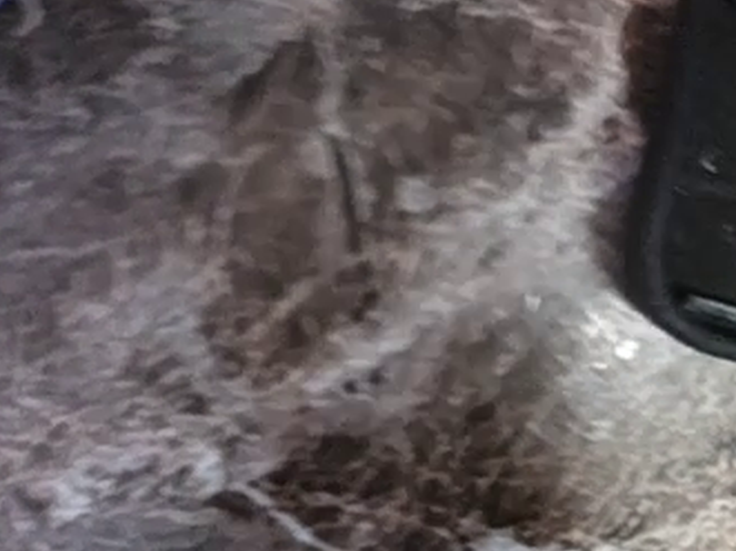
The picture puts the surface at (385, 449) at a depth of 0.112 m.
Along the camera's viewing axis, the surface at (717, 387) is 0.109 m out.
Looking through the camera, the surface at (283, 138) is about 0.104 m away.
